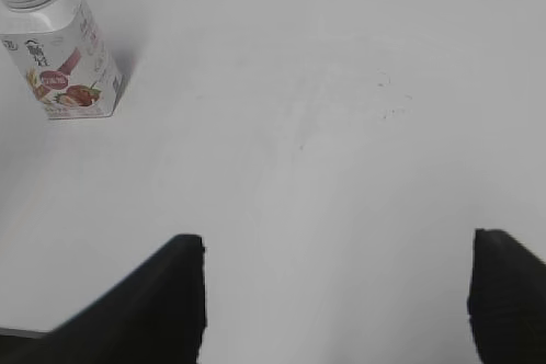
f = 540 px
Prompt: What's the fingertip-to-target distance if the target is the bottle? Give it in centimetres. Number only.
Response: 33.9

